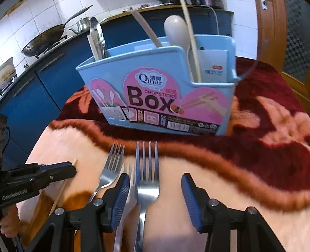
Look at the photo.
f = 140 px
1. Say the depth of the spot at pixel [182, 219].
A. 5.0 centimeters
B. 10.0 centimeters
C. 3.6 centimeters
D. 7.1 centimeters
B. 10.0 centimeters
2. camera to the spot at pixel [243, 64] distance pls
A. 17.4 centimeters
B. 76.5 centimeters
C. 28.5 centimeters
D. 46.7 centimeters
C. 28.5 centimeters
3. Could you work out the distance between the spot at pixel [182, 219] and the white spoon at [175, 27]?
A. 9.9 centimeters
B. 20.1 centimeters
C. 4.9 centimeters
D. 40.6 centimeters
B. 20.1 centimeters
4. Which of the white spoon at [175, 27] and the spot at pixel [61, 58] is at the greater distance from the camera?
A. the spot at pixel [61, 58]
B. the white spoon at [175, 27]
A. the spot at pixel [61, 58]
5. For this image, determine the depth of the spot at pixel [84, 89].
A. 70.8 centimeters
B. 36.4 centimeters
B. 36.4 centimeters
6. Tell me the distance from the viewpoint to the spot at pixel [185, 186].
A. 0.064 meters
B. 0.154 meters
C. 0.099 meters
C. 0.099 meters
